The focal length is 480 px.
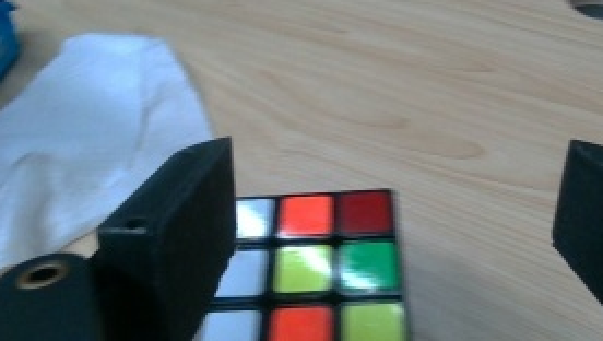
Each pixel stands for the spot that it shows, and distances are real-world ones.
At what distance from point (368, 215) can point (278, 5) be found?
24.3cm

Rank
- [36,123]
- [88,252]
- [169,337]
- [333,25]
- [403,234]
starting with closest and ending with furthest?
[169,337], [403,234], [88,252], [36,123], [333,25]

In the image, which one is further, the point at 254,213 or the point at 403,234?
the point at 403,234

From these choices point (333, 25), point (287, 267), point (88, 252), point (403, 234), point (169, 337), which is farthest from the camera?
point (333, 25)

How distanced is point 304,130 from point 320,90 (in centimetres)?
3.3

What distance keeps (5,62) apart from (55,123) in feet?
0.260

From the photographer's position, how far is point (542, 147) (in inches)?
8.59

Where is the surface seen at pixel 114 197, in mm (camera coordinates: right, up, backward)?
(-89, -13, -240)

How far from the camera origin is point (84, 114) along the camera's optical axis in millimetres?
285

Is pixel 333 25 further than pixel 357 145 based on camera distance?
Yes

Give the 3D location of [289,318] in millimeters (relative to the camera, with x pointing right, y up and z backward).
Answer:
(-3, -38, -125)

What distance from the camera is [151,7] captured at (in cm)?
36.4

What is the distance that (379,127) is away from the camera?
0.244m

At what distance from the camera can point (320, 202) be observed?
5.77 inches

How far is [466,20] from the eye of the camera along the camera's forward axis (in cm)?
29.6

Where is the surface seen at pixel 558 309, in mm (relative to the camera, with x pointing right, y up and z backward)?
(95, -51, -168)

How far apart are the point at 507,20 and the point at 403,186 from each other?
0.502 ft

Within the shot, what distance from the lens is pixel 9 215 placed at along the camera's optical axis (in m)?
0.235

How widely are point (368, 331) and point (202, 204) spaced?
0.196 ft

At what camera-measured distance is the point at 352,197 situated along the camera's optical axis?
0.146m

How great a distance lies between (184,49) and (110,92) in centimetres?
5.7

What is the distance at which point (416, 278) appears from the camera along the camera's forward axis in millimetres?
186

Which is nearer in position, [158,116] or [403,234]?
[403,234]
